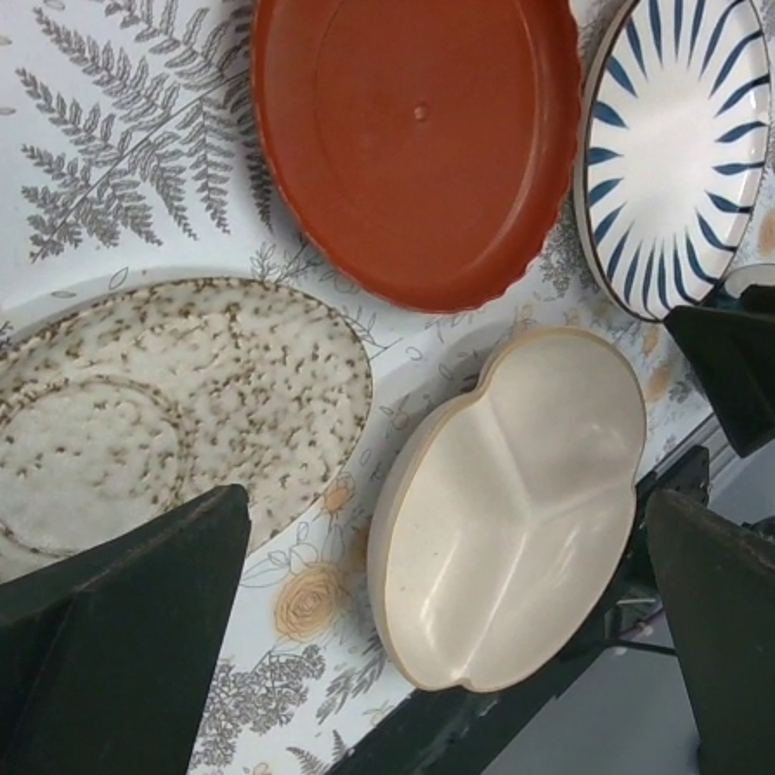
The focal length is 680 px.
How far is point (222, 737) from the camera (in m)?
0.315
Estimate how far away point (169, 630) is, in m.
0.109
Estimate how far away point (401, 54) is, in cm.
27.7
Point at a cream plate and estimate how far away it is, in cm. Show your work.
Position in the image: (510, 503)
Endpoints: (419, 686), (593, 337)
Size in the image = sqrt((593 - 419)^2 + (686 - 337)^2) = 390 px
Actual size ≈ 20.2 cm
Depth = focal length * actual size / size in the image = 680 * 20.2 / 390 = 35.2 cm
